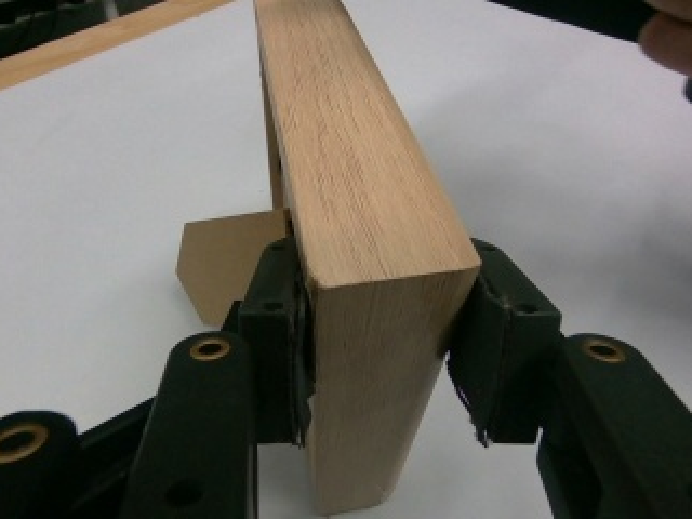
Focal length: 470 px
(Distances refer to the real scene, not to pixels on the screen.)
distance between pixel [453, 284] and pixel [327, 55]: 60 mm.
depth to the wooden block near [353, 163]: 77 mm.
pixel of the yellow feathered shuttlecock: Yellow feathered shuttlecock not visible.
